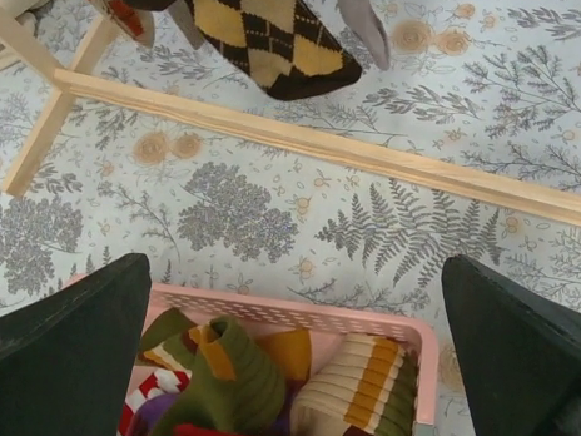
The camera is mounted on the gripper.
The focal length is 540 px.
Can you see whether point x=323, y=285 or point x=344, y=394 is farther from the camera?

point x=323, y=285

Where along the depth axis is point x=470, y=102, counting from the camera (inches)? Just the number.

19.5

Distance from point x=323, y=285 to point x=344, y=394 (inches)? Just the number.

4.2

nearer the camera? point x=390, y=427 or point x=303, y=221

point x=390, y=427

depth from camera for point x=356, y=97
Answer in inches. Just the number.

20.7

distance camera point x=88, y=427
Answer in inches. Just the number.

4.3

